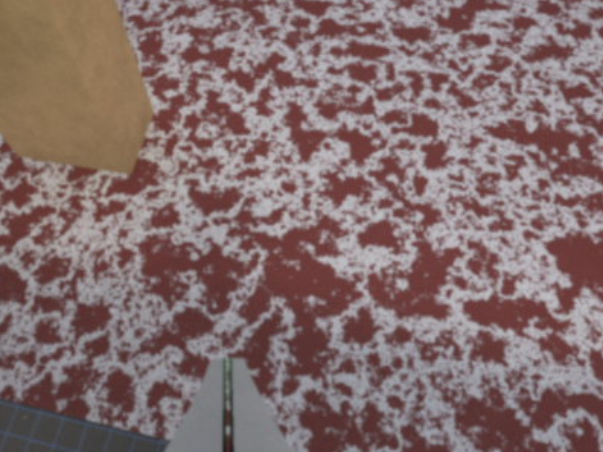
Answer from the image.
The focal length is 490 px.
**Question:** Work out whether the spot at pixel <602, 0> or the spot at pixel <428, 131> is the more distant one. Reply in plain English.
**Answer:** The spot at pixel <602, 0> sits farther back.

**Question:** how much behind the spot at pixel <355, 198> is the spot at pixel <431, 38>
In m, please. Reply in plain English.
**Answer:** About 0.29 m further away.

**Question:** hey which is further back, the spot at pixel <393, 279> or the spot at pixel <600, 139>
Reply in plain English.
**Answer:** The spot at pixel <600, 139>, by depth.

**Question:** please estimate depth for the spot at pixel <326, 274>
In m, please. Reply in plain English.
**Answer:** 1.40 m or so.

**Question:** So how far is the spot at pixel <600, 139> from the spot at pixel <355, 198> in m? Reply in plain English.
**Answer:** The distance is about 0.78 m.

